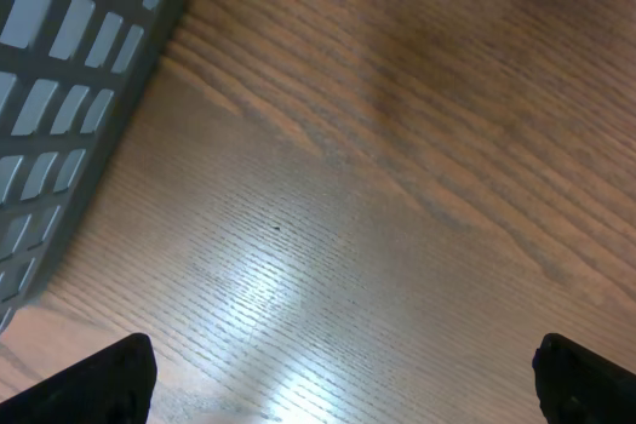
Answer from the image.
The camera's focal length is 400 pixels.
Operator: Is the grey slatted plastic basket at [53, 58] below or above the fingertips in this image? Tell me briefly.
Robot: In the image, the grey slatted plastic basket at [53, 58] is above the fingertips.
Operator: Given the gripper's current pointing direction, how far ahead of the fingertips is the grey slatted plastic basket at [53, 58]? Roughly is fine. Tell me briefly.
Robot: About 94 mm along the axis.
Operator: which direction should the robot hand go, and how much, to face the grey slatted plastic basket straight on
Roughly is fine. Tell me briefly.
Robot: 112 mm to the left and 62 mm up, roughly.
